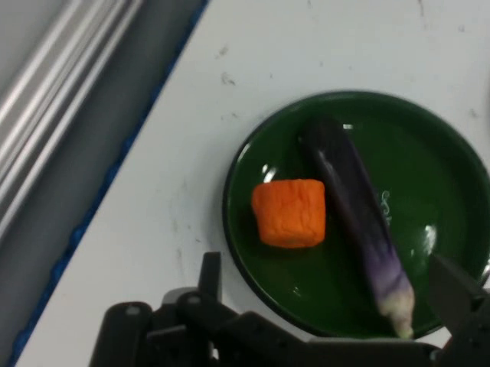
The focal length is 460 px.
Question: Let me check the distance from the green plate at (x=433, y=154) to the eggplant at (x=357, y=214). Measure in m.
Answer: roughly 0.100 m

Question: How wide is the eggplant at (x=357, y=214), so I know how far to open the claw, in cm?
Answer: roughly 3.1 cm

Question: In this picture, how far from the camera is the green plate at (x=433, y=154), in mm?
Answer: 416 mm, roughly.

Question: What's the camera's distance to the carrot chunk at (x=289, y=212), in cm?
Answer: The camera is 37.4 cm from the carrot chunk at (x=289, y=212).

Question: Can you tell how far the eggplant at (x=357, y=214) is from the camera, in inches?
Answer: I'd say 14.9 in.

